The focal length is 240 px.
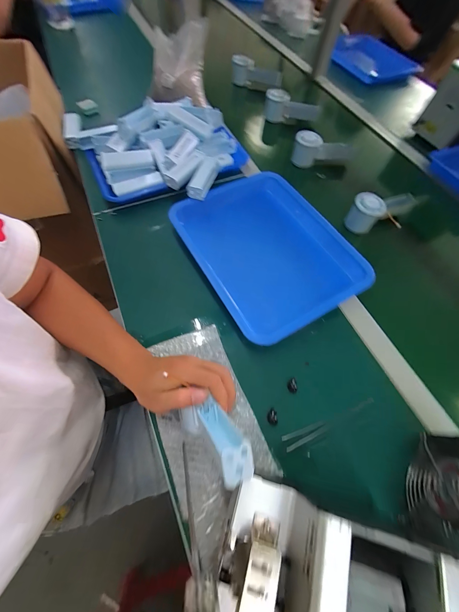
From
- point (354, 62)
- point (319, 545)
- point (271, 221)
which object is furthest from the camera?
point (354, 62)

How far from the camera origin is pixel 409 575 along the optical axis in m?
0.189

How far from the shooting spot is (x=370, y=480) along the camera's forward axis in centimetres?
28.9

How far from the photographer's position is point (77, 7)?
125.4cm

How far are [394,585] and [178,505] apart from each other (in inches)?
8.54

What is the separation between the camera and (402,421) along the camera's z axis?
0.327 m

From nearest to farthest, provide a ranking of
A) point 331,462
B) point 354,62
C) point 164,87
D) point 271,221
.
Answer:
point 331,462 < point 271,221 < point 164,87 < point 354,62

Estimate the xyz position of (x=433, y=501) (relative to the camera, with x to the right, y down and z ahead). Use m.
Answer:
(0.227, 0.217, 0.265)

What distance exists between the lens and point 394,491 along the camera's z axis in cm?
28.3

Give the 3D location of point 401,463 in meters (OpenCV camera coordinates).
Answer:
(0.217, 0.199, 0.301)

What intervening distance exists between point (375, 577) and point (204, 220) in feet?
1.924

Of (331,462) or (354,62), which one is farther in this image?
(354,62)

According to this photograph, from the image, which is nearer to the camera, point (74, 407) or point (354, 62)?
point (74, 407)

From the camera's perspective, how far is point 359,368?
36.5cm

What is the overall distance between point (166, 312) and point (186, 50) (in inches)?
28.07

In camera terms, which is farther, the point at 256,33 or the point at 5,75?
the point at 256,33

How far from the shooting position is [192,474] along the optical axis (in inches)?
11.86

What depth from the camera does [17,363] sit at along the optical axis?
24.2 cm

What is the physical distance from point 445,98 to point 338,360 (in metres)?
0.743

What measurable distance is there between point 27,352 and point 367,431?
1.409 feet

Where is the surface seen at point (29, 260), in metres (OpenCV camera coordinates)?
(-0.246, -0.056, 0.293)

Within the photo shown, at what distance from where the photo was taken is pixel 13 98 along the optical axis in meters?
0.605

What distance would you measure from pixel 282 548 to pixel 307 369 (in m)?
0.207
